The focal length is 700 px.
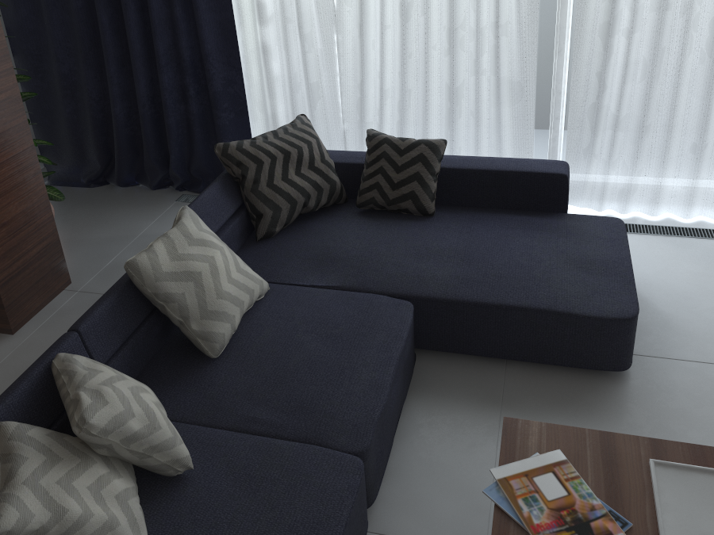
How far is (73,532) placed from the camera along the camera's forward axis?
5.69 ft

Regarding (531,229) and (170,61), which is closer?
(531,229)

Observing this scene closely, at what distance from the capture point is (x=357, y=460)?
84.9 inches

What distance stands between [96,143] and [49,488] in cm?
329

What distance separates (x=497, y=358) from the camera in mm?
2974

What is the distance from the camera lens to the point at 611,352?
2765 millimetres

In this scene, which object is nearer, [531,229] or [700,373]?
[700,373]

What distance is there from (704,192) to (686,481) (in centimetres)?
232

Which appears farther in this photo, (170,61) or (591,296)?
(170,61)

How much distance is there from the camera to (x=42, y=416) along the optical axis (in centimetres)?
209

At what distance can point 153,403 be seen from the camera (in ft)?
6.89

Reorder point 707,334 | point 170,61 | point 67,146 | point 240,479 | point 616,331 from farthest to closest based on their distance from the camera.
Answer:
point 67,146 > point 170,61 > point 707,334 > point 616,331 > point 240,479

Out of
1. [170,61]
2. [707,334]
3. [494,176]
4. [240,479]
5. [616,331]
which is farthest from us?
[170,61]

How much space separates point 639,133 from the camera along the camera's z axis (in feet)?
12.1

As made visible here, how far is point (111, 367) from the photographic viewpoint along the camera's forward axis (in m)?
2.37

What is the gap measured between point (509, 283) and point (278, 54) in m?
2.09

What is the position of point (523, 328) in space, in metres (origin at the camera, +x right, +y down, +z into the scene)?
(0.65, 0.24, 2.81)

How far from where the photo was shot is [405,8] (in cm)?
367

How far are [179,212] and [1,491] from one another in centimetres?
128

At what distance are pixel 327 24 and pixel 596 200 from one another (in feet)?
5.97

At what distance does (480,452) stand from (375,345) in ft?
1.68

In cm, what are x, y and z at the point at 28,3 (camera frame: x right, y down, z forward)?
(-206, -165, 421)

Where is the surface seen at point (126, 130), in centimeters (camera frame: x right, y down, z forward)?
(-151, -89, 448)
